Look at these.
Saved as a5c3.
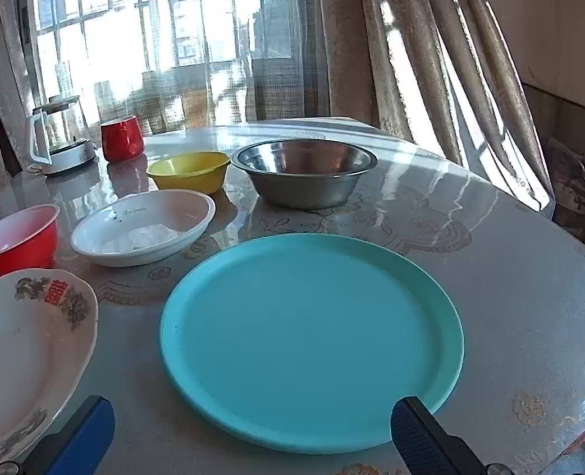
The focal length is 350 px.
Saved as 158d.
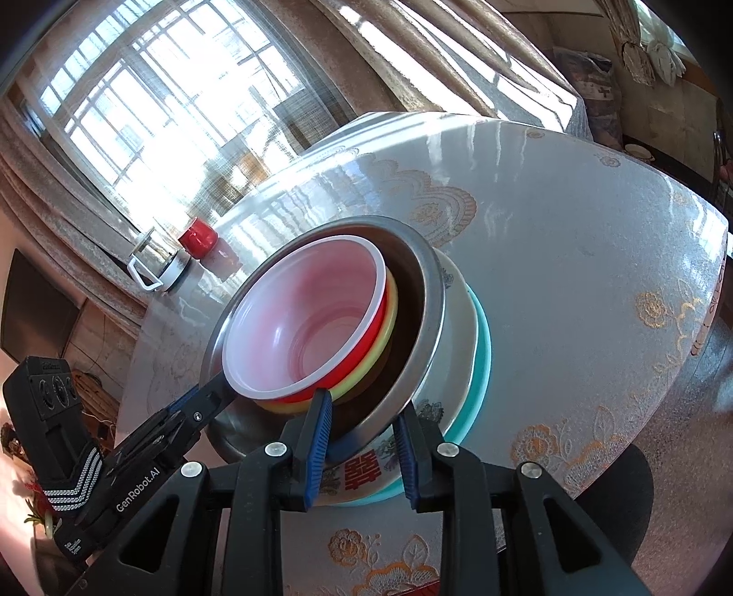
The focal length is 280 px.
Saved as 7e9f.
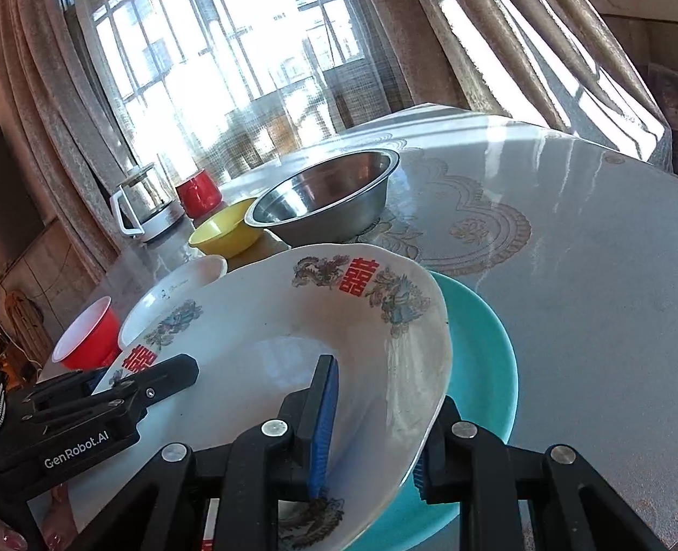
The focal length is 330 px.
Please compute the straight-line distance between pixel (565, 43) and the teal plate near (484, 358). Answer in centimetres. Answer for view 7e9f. 116.6cm
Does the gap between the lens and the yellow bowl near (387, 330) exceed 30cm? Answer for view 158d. no
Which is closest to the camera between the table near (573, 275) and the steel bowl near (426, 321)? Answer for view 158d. the steel bowl
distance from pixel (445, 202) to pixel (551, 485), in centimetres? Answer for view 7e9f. 29.9cm
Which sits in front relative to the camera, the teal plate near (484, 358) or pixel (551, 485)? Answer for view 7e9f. pixel (551, 485)
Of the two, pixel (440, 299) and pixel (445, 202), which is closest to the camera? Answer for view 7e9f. pixel (440, 299)
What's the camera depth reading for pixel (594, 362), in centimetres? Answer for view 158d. 12.1cm
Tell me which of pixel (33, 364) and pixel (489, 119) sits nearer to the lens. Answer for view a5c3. pixel (33, 364)
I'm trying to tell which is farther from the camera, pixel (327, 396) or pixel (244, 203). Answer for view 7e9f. pixel (244, 203)
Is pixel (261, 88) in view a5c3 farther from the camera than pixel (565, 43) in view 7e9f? yes
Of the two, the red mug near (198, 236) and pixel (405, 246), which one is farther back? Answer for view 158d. the red mug near (198, 236)
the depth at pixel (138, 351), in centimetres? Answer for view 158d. 56.8cm
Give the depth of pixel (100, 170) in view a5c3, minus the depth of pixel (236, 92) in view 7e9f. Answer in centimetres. -40.2cm
